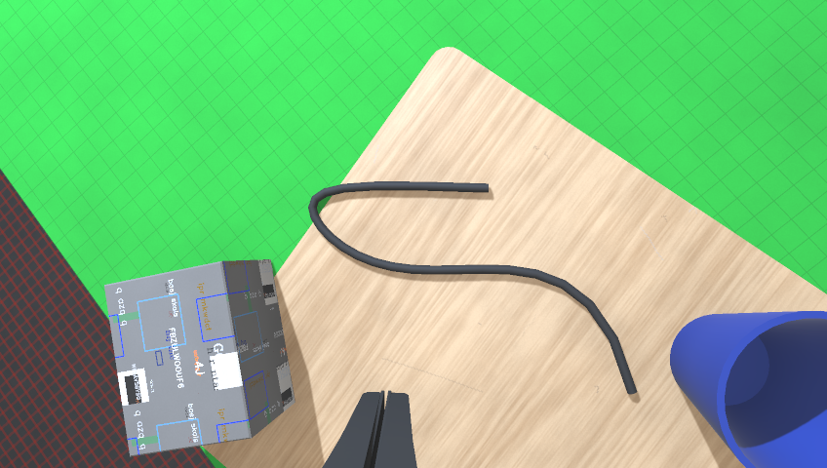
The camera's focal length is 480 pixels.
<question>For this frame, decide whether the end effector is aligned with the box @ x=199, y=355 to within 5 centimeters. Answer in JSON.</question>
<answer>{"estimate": false}</answer>
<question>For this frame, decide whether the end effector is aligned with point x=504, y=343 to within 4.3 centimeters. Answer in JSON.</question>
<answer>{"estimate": false}</answer>
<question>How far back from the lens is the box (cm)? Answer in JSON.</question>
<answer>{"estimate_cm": 24.7}</answer>
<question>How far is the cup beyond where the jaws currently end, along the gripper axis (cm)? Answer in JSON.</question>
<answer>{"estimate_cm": 14.9}</answer>
